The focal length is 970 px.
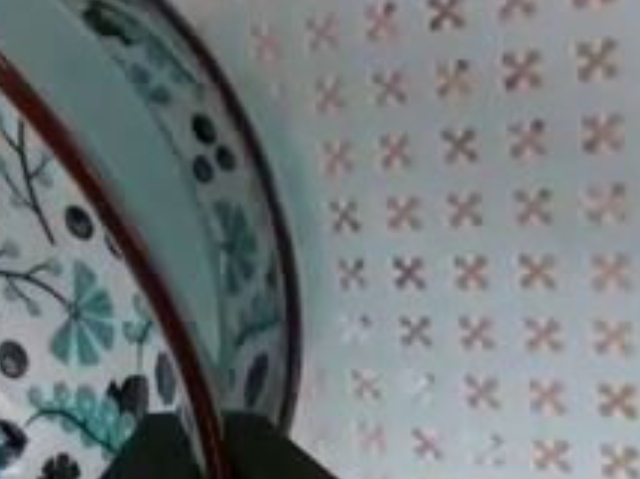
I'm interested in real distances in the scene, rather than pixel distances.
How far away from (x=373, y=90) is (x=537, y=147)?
0.030 m

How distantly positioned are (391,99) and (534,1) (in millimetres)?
28

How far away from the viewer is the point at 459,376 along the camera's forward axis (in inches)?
7.35

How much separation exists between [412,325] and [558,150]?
0.136ft

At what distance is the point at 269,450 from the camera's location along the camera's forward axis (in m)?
0.092

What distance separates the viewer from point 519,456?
185mm

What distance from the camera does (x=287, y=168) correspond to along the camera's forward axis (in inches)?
7.58

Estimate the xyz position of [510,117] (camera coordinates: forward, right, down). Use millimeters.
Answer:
(173, 30, -20)

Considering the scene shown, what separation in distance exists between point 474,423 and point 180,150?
9.3 centimetres

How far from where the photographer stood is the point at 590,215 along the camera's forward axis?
0.171 metres

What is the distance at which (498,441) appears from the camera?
0.186 meters

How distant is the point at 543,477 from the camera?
7.25 inches

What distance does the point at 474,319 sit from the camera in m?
0.183

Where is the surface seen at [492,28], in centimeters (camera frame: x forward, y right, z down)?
(17.1, 2.7, -3.5)

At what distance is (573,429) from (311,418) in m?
0.051

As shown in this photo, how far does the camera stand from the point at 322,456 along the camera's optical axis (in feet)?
0.667

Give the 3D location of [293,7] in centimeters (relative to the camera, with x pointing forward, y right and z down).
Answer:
(18.5, -0.6, -4.3)
